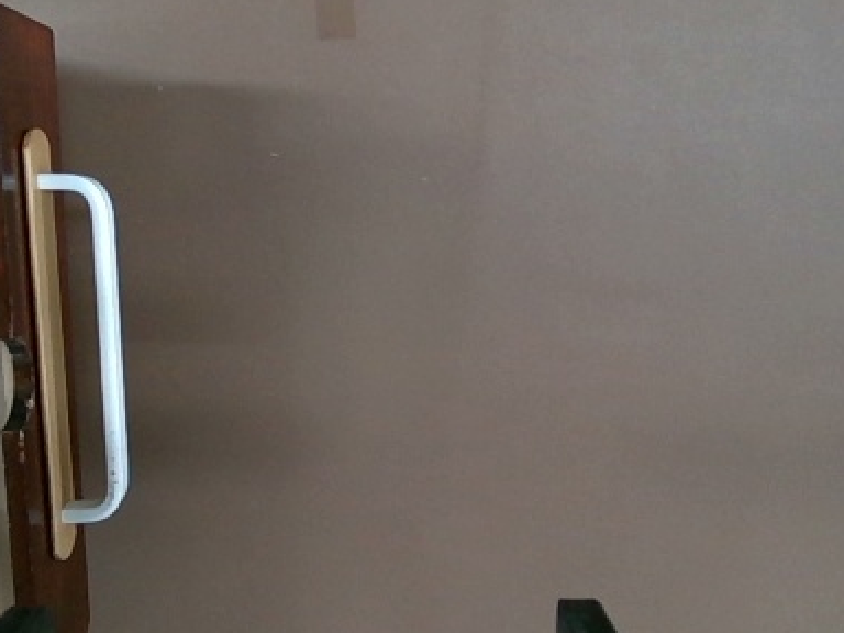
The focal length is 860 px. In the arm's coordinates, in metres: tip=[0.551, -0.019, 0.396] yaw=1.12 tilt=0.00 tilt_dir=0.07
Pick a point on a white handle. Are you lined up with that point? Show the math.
White handle: at (84, 511)
Spot straight below the gripper: (339, 281)
Error right in the picture ≈ -0.126 m
Error up in the picture ≈ -0.093 m
Picture right, in the arm's axes = (cos(yaw), sin(yaw)) = (cos(1.12), sin(1.12)) = (0.436, 0.900)
Picture up, in the arm's axes = (-sin(yaw), cos(yaw)) = (-0.900, 0.436)
Move = error right × picture right + error up × picture up = -0.126 × (0.436, 0.900) + (-0.093) × (-0.900, 0.436) = (0.029, -0.154) m
Target = tip + move = (0.551, -0.019) + (0.029, -0.154) = (0.580, -0.173) m
Length of the move = √(0.029² + (-0.154)²) = 0.157 m
Lined up (within 0.02 m)? 0.157 ≥ 0.02, so no
